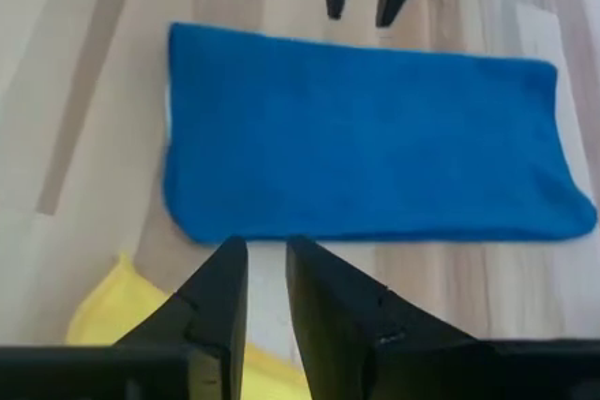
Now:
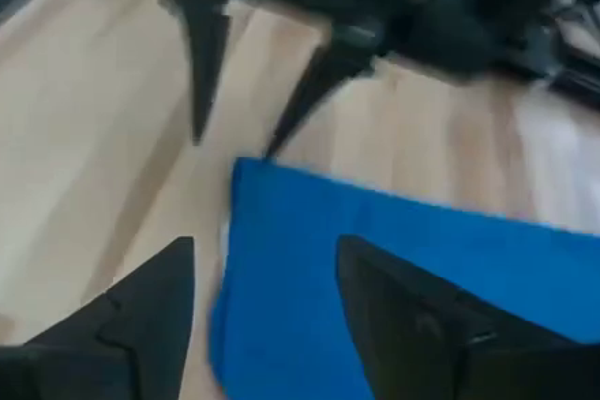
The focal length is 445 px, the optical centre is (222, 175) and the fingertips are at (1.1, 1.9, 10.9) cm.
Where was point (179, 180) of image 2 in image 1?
[118, 53]
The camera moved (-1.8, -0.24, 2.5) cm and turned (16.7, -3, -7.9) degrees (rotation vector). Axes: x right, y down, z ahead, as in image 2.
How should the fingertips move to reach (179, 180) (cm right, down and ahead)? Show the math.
Match in image 1: (118, 53)
Lens distortion: small
Without the rotation = (118, 53) rotated by (-16.7, 3, 7.9) degrees = (154, 175)
Parallax in x = 154 − 179 = -25 px
Pixels from centre = 154 − 222 = -68 px
Depth = (focal length × move right − pixels from centre × move ahead) ÷ parallax = (445 × (-1.8) − (-68) × 2.5) ÷ (-25) = (-801 − (-170)) ÷ (-25) = -631 ÷ (-25) = 25.2 cm
Right of the camera = (x − centre x) × depth ÷ focal length = (179 − 222) × 25.2 ÷ 445 = -2.4 cm
Down from the camera = (y − centre y) × depth ÷ focal length = (180 − 175) × 25.2 ÷ 445 = 0.3 cm
From the fingertips = (right, down, depth) − fingertips = (-2.4, 0.3, 25.2) − (1.1, 1.9, 10.9) = (-3.5, -1.6, 14.3) cm
Would the fingertips close on that exact spot? no
